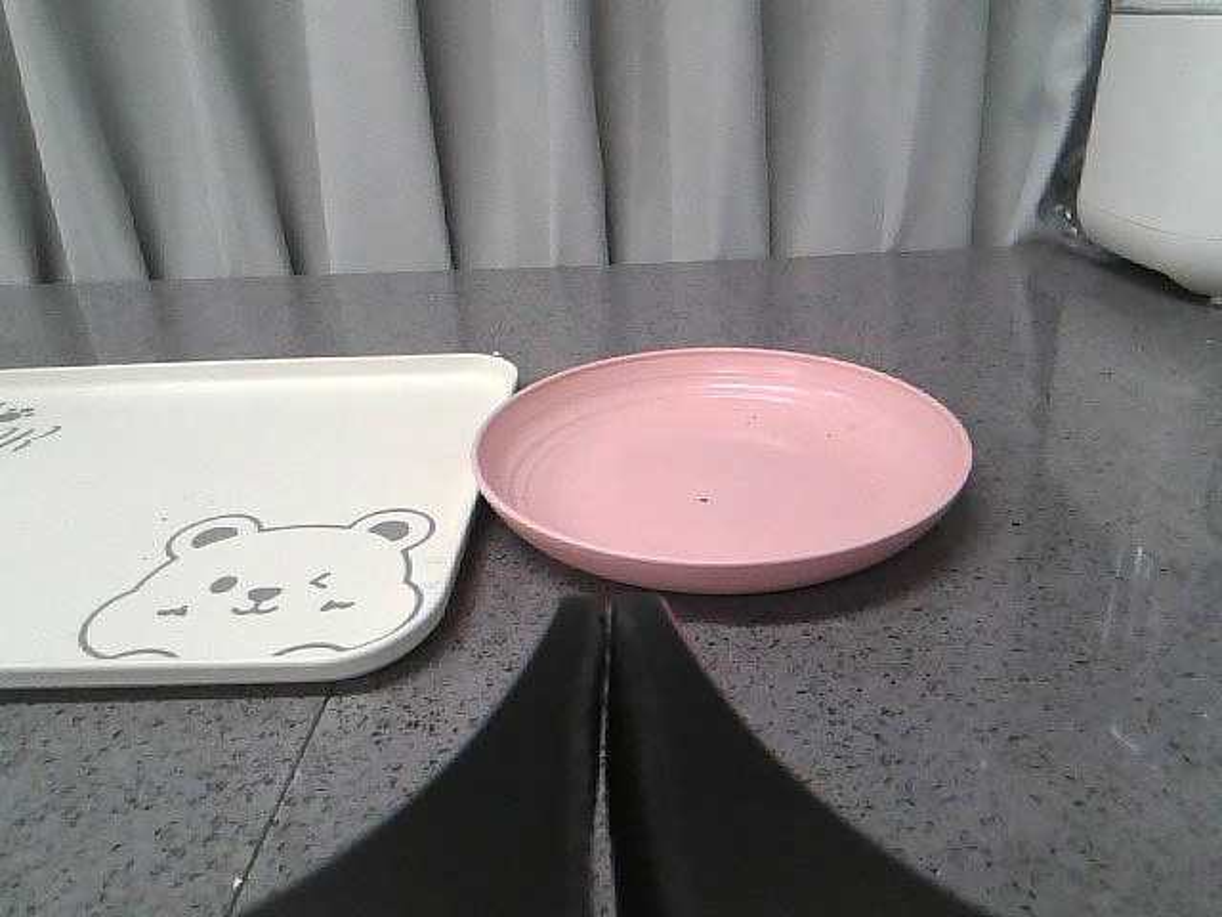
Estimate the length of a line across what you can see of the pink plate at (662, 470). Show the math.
Physical size ≈ 18.5 cm
Endpoints: (476, 470), (969, 470)
Size in the image = 969 − 476 = 493 px
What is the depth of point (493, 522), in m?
0.38
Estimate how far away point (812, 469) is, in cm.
40.1
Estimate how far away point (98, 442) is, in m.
0.47
